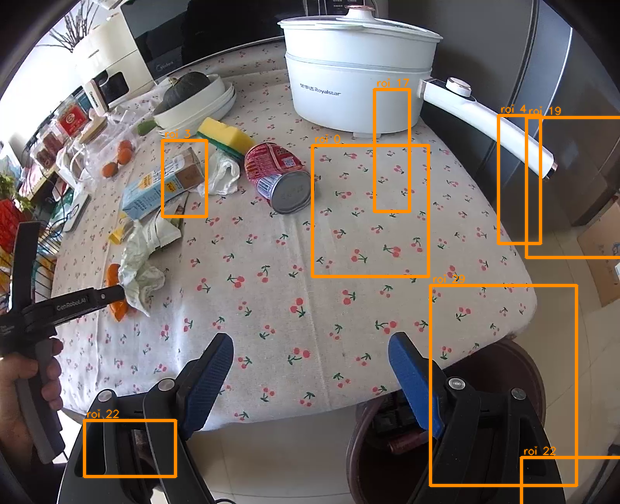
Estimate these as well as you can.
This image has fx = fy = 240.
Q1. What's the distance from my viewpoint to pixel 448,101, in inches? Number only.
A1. 8.2

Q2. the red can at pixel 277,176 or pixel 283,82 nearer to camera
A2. red can at pixel 277,176

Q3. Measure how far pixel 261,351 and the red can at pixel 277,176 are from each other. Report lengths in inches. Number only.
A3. 6.2

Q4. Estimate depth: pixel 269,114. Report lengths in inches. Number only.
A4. 13.9

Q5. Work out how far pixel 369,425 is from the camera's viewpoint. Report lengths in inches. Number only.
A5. 7.3

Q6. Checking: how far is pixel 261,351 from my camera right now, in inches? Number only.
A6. 7.4

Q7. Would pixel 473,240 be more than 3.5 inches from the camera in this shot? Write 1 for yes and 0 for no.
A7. 1

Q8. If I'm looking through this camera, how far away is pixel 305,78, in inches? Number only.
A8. 9.5

